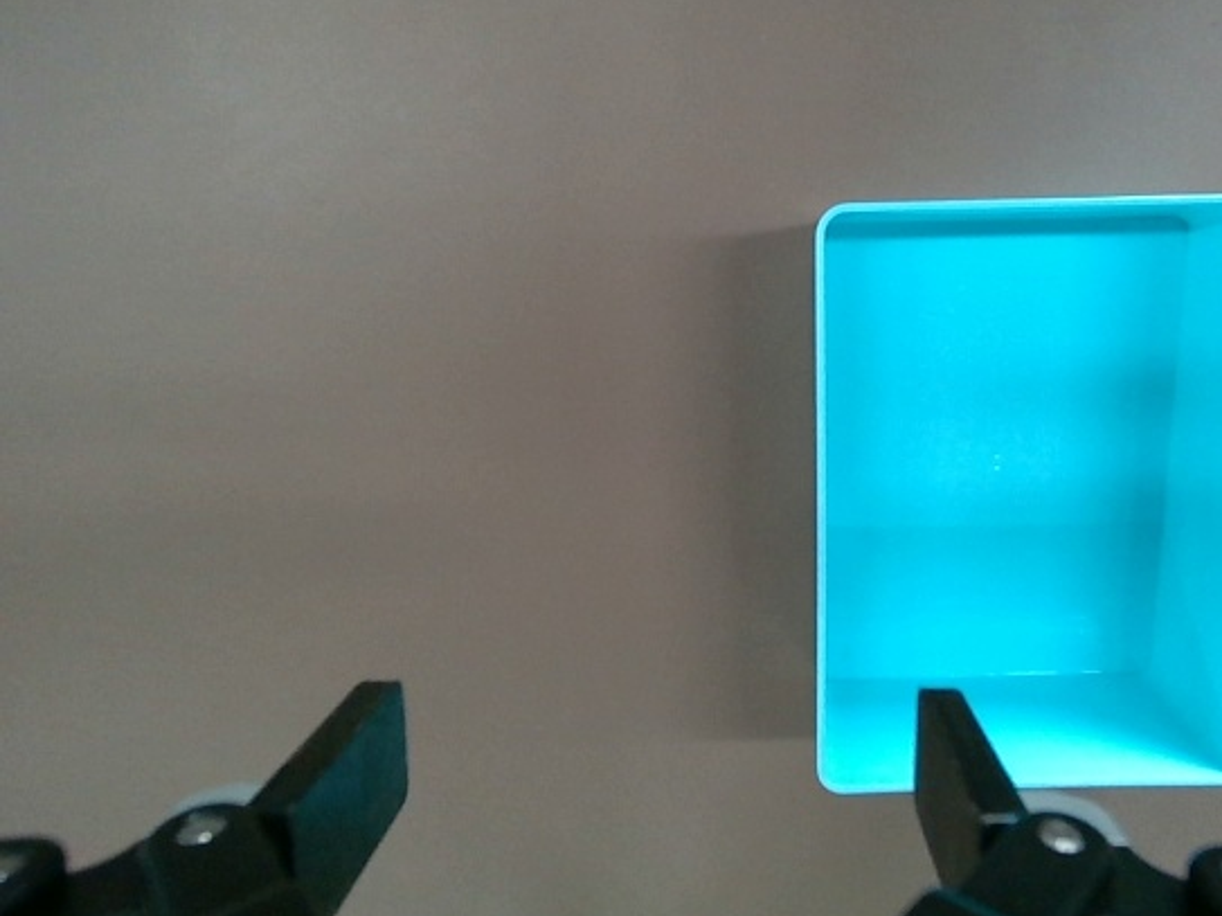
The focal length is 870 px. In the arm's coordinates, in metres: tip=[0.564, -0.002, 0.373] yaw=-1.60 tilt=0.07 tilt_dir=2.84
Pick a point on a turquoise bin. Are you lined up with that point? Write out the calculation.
Turquoise bin: pixel (1058, 381)
Going straight down, the gripper lands at: (713, 370)
Error right in the image ~ 0.211 m
Error up in the image ~ -0.008 m
Image right, in the arm's axes = (cos(yaw), sin(yaw)) = (cos(-1.60), sin(-1.60)) = (-0.029, -1.000)
Image up, in the arm's axes = (-sin(yaw), cos(yaw)) = (1.000, -0.029)
Move = error right * image right + error up * image up = 0.211 * (-0.029, -1.000) + (-0.008) * (1.000, -0.029) = (-0.014, -0.211) m
Goal = tip + move = (0.564, -0.002) + (-0.014, -0.211) = (0.550, -0.213) m
Length of the move = sqrt((-0.014)**2 + (-0.211)**2) = 0.211 m
Lined up (within 0.02 m)? 0.211 >= 0.02, so no
